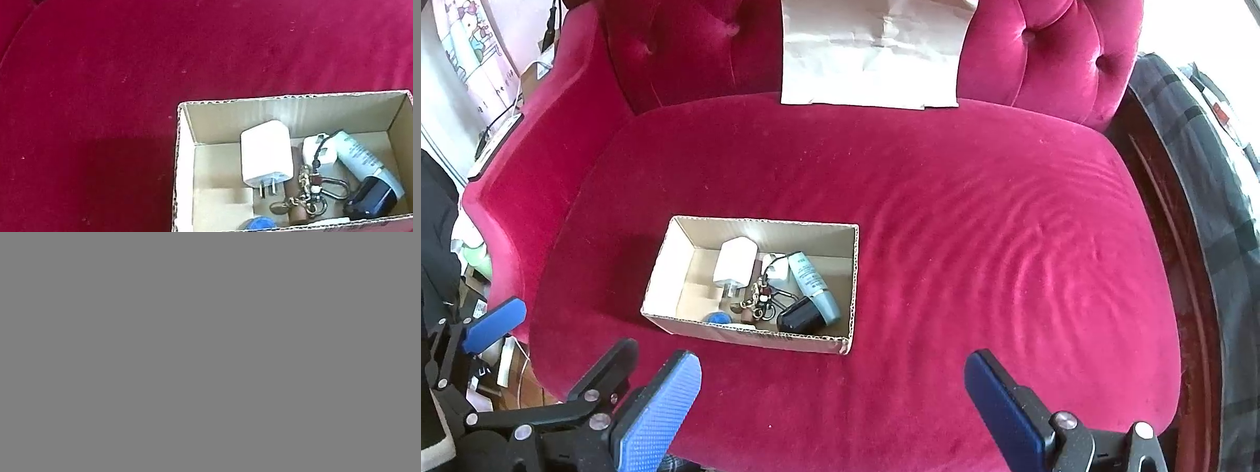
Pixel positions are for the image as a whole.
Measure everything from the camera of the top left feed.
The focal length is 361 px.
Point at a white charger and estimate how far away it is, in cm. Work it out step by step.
Location: (265, 151)
Opposite edges: (262, 123), (269, 186)
Apparent size = √((269 − 262)² + (186 − 123)²) = 63 px
True size ≈ 5.7 cm
Depth = focal length × true size ÷ apparent size = 361 × 5.7 ÷ 63 = 32.7 cm
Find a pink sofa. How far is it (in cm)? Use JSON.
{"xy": [285, 40], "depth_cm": 41.7}
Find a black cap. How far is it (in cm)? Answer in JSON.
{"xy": [371, 199], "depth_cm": 27.7}
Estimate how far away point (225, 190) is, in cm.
33.1
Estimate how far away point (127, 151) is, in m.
0.364
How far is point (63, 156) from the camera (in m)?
0.369
